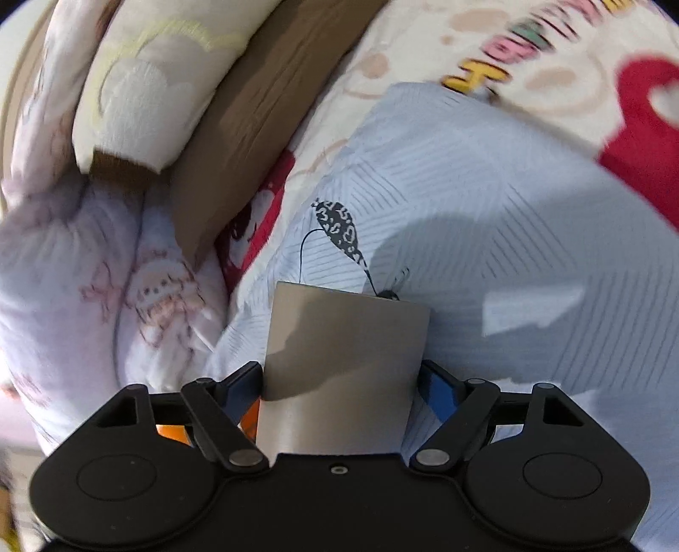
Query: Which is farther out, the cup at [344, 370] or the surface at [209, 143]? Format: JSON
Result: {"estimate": "surface at [209, 143]"}
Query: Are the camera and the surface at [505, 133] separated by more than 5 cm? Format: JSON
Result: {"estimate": true}
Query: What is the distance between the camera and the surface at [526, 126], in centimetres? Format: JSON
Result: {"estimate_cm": 12.5}
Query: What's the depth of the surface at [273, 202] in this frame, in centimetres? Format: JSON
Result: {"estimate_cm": 31.6}
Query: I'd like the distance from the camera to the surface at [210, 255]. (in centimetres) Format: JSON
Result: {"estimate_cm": 39.2}
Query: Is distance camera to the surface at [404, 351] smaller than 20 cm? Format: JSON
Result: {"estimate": true}
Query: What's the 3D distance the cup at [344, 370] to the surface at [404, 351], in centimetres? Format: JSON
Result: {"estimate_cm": 2.3}
